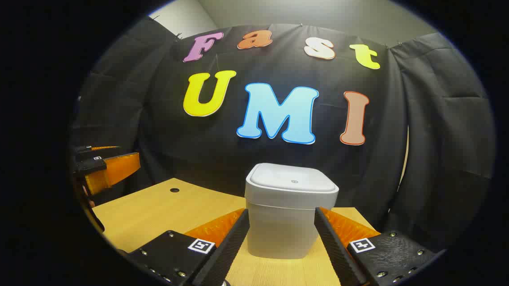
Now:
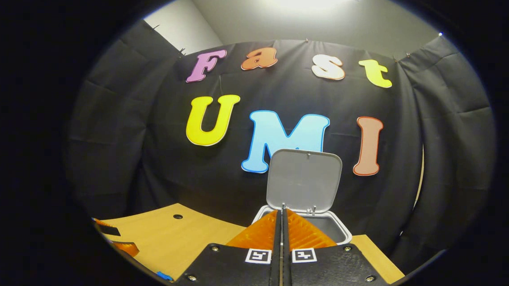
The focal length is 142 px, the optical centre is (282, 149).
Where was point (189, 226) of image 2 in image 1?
[185, 199]
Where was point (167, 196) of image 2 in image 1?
[163, 171]
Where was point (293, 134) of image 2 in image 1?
[284, 103]
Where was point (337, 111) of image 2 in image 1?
[326, 85]
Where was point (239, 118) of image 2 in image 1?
[235, 90]
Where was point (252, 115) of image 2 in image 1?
[247, 87]
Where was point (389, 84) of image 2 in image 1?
[378, 66]
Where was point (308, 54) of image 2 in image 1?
[302, 36]
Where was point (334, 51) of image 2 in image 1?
[327, 35]
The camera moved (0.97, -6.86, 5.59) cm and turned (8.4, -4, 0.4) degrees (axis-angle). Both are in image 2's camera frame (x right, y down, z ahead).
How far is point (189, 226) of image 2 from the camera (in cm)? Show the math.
In image 1: (185, 199)
Lens distortion: too large to triangulate
Estimated depth: about 49.0 cm
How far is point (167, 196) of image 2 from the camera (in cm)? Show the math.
In image 1: (163, 171)
Lens distortion: too large to triangulate
Estimated depth: about 66.4 cm
